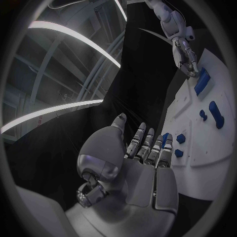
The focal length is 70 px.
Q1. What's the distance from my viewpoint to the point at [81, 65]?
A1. around 211.1 centimeters

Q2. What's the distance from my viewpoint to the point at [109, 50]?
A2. around 226.0 centimeters

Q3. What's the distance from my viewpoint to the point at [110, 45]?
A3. around 218.4 centimeters

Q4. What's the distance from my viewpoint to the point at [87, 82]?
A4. around 233.6 centimeters

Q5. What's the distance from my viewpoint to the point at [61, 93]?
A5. around 191.5 centimeters

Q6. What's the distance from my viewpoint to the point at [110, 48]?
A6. around 223.3 centimeters

